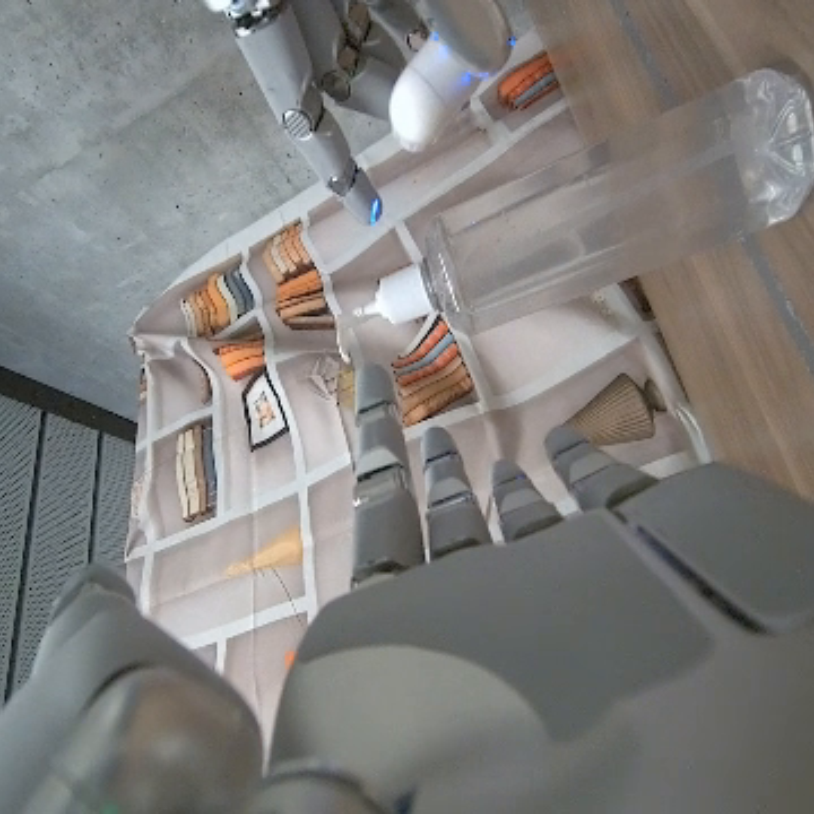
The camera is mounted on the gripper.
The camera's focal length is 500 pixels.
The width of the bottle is 6.8 cm.
